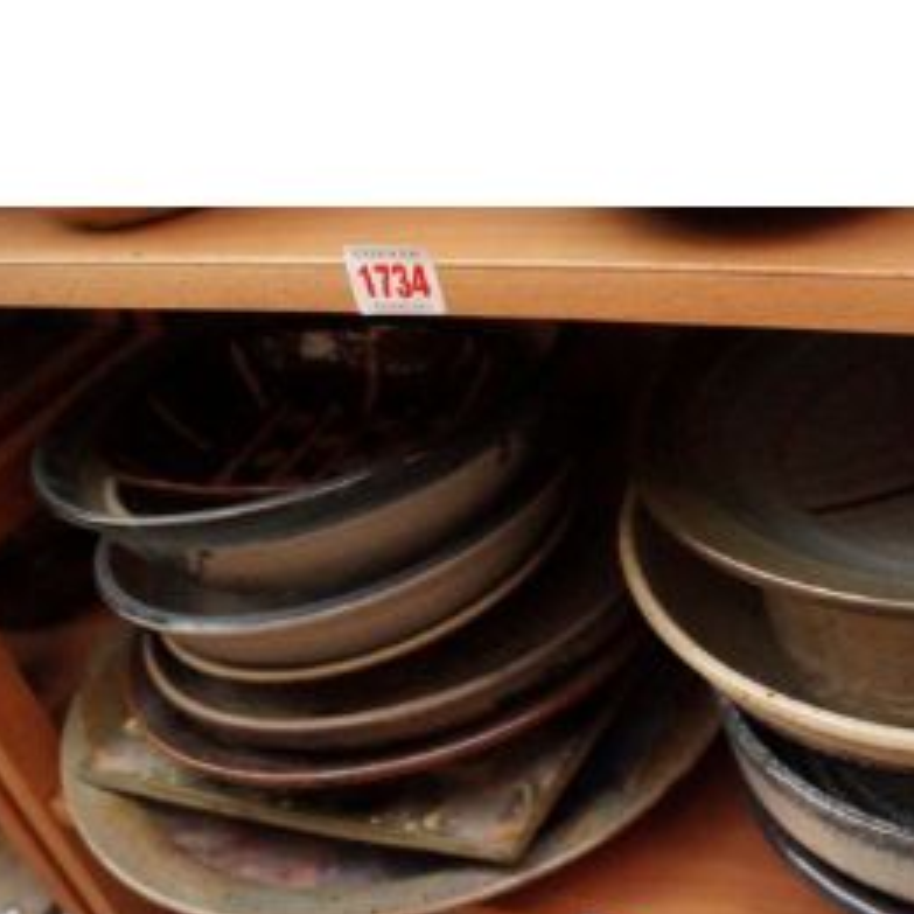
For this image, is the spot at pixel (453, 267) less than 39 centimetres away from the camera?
no

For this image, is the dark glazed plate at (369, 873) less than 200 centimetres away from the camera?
yes

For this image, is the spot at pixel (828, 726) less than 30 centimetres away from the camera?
no

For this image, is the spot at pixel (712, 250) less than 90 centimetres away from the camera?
yes

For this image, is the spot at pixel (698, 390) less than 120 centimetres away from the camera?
yes

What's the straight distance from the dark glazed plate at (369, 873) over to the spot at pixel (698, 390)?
30.1 centimetres

